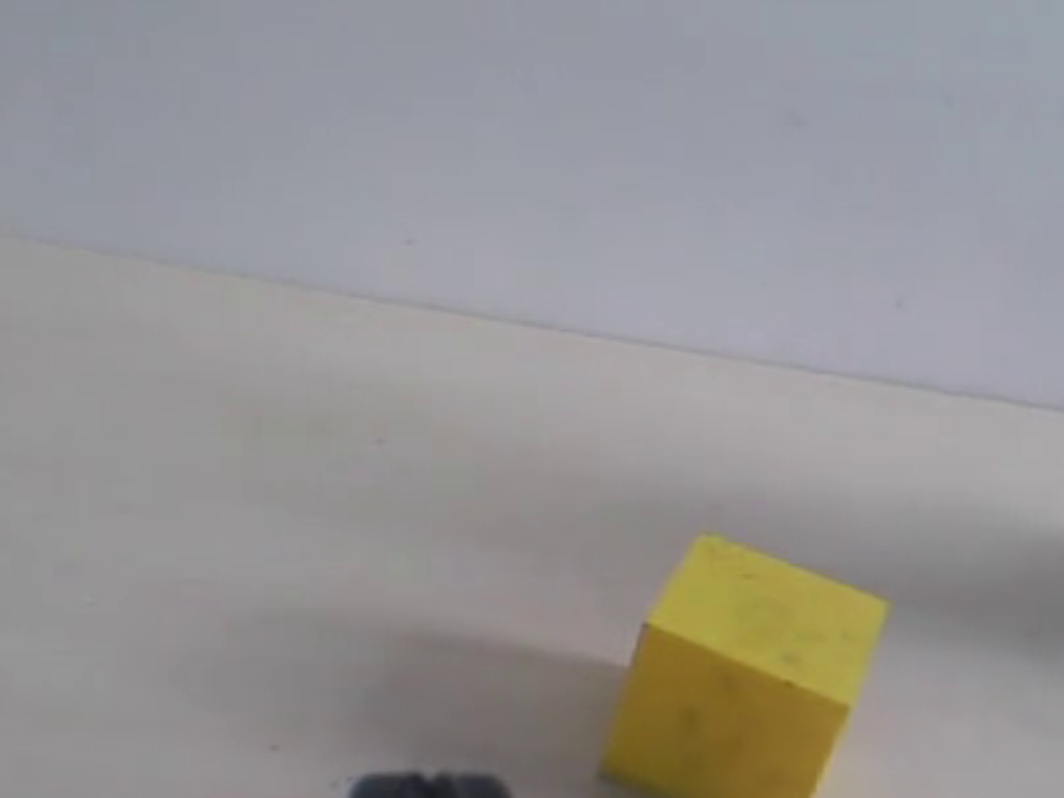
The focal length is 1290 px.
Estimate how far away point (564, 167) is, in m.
0.634
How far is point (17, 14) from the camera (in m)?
0.607
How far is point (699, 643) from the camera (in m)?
0.362
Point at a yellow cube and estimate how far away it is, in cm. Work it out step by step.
Location: (751, 693)
Edges: (635, 650), (842, 733)
Span in the image = √((842 - 635)² + (733 - 650)²) = 223 px
Actual span ≈ 6.0 cm
Depth = focal length · actual span / span in the image = 1290 · 6.0 / 223 = 34.7 cm
